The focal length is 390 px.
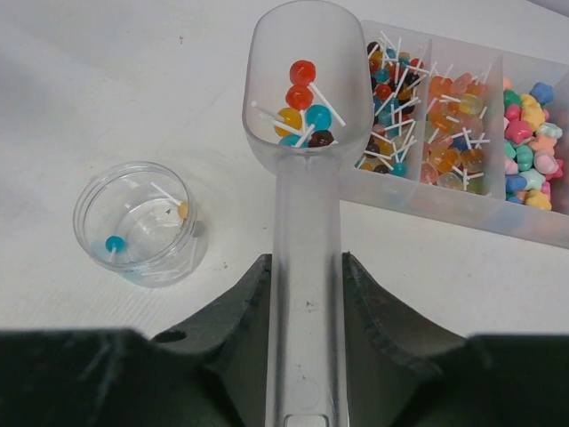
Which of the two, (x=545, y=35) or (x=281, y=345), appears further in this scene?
(x=545, y=35)

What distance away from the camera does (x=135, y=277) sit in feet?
1.031

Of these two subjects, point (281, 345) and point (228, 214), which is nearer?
point (281, 345)

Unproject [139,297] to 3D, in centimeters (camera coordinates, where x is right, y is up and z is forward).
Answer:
(-11.6, -6.8, 31.7)

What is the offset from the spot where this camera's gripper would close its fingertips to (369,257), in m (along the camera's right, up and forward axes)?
(0.065, -0.020, 0.184)

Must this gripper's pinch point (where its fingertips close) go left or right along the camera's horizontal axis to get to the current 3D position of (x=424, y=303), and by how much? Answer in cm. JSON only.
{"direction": "right", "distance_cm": 10.9}

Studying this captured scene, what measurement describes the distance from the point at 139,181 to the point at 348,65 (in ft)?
0.793

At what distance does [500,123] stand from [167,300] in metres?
0.329

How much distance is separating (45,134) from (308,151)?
329mm

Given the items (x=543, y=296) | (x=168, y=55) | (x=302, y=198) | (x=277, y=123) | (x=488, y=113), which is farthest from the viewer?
(x=168, y=55)

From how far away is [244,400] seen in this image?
0.239ft

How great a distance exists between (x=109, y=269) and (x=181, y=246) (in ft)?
0.178

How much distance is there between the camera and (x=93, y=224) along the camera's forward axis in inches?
13.48

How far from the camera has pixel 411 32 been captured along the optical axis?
1.210ft

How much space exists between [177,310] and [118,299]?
0.157 feet

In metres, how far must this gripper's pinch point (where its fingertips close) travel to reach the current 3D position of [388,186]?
0.190

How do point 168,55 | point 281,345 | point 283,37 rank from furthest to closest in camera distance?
point 168,55, point 283,37, point 281,345

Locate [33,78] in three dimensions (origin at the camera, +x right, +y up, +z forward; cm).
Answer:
(-25.4, 13.7, 40.8)

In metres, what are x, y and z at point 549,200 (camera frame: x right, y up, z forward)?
(0.245, 0.012, 0.335)

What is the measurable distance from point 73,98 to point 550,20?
0.562 metres

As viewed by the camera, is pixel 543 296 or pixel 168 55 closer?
pixel 543 296

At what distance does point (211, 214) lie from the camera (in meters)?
0.348

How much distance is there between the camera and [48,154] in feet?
1.218

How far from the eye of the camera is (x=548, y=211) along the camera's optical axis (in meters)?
0.292

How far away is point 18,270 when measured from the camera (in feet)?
1.067

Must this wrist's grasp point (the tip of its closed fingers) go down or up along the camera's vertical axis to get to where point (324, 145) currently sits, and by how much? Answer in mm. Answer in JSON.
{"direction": "up", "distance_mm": 48}

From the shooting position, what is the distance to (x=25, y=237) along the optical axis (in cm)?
33.7
